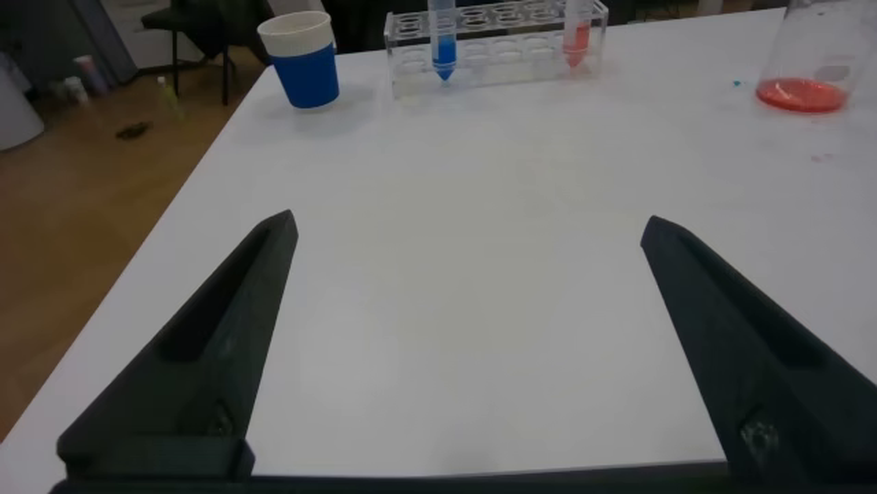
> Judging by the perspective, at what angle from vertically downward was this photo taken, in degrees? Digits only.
46
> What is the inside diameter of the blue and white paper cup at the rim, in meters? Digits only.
0.063
